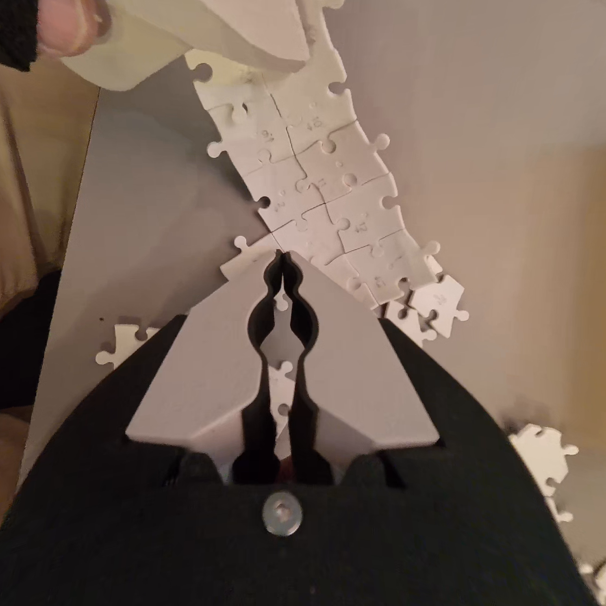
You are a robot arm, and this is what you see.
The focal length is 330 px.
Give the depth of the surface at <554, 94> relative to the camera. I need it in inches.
7.1 inches.
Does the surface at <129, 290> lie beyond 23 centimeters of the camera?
No.
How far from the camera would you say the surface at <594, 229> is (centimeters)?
19.3 centimeters.
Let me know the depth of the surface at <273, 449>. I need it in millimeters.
161 millimeters.
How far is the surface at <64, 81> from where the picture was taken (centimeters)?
18.4 centimeters.
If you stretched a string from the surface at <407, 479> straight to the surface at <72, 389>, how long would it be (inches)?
5.7 inches.
